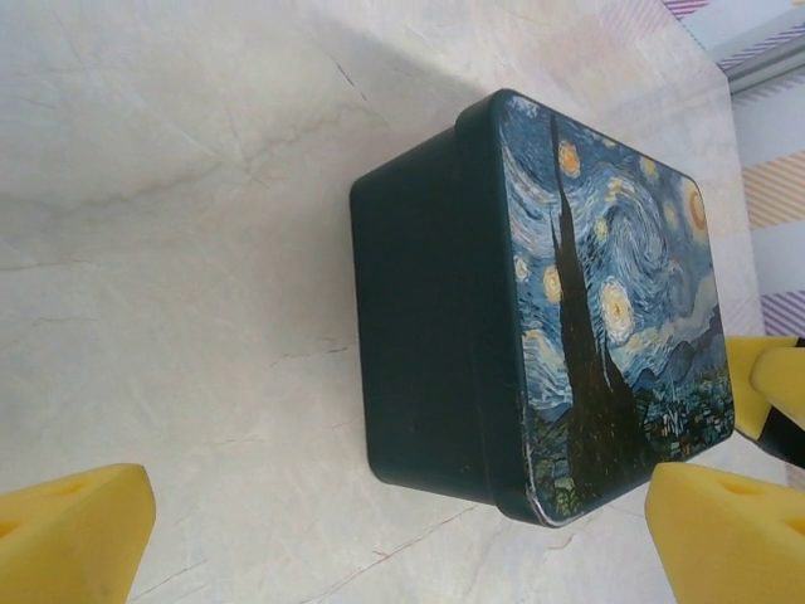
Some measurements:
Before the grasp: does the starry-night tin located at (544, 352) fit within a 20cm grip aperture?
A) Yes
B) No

A)

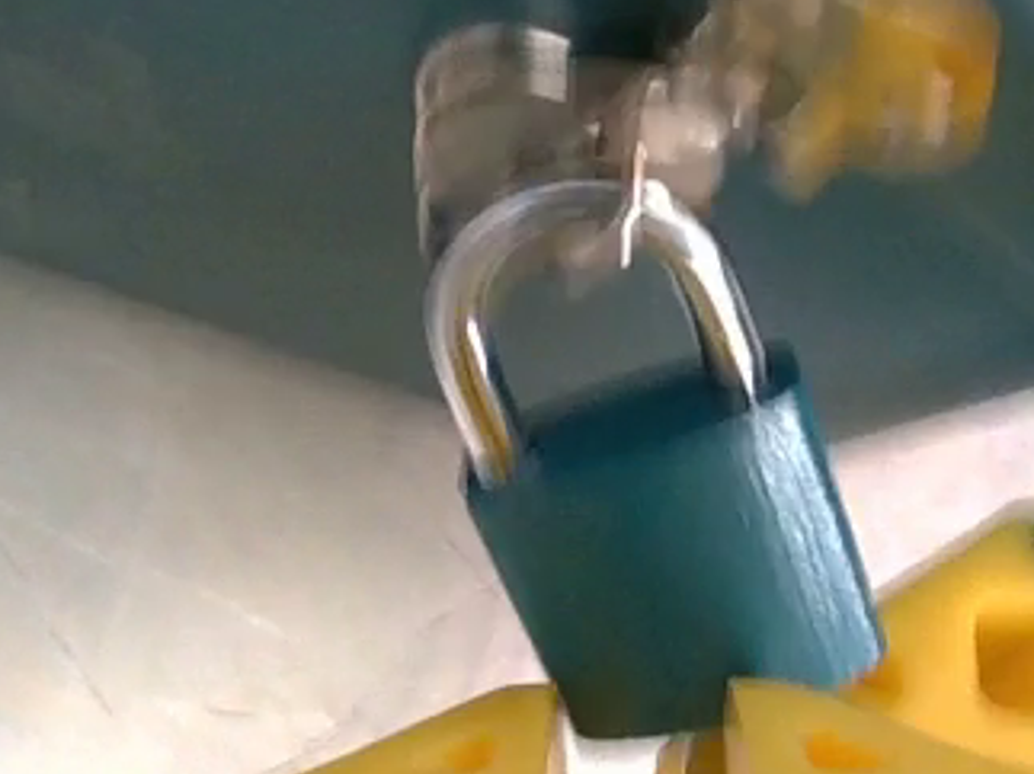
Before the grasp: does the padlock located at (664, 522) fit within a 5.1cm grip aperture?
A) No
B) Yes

B)

